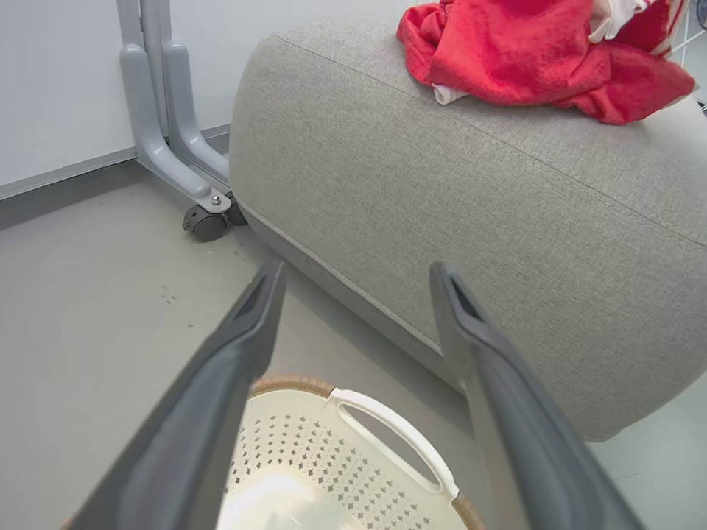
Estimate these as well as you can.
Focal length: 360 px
Seen from the camera, the caster @ (202,220) lies at a depth of 0.582 metres.
Seen from the camera, the grey seat @ (500,220) lies at a depth of 0.306 metres.
Seen from the camera, the red clothing @ (522,59) lies at a depth of 0.291 metres.
Seen from the camera, the point at (594,483) lies at a depth of 0.053 metres.
Seen from the camera, the point at (333,433) lies at a depth of 0.322 metres.
Seen from the camera, the point at (537,71) lies at a depth of 0.290 metres.
The estimated depth of the point at (118,74) from the camera is 0.534 metres.
In this image, the depth of the point at (482,422) is roughly 0.074 metres.
